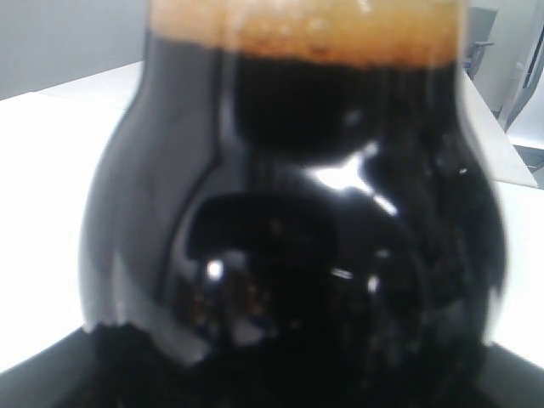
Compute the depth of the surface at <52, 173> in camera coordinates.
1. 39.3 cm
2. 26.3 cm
1

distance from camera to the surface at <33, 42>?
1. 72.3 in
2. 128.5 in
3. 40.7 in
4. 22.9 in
3

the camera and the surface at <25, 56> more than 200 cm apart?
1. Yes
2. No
2

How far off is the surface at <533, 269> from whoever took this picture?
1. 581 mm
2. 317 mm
2

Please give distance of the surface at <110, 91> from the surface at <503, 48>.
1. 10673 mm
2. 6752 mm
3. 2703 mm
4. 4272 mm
3

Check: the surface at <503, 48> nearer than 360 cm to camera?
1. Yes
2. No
1

